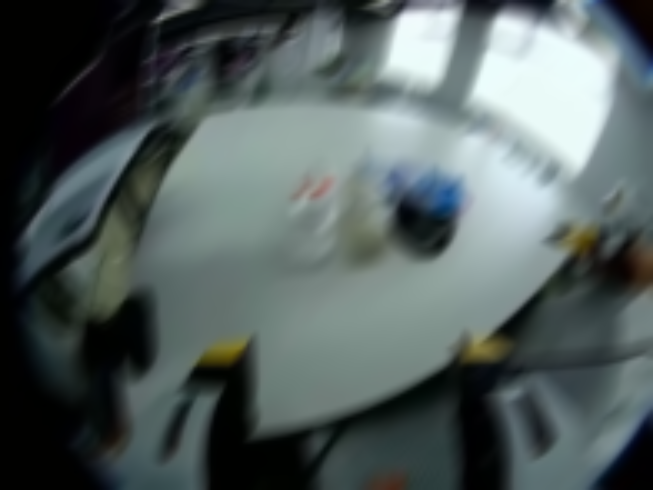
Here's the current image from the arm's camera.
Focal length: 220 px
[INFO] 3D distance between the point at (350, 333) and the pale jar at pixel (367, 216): 134 millimetres
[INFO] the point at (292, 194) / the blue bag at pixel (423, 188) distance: 214 millimetres
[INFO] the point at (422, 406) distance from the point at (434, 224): 282 millimetres
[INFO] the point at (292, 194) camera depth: 347 millimetres
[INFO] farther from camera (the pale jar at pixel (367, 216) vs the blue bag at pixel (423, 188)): the blue bag
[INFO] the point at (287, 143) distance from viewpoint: 484 millimetres
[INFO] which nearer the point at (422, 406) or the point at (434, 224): the point at (422, 406)
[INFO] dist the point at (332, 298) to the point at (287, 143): 429 millimetres
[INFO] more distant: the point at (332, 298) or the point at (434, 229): the point at (434, 229)
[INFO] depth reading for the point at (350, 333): 214 millimetres
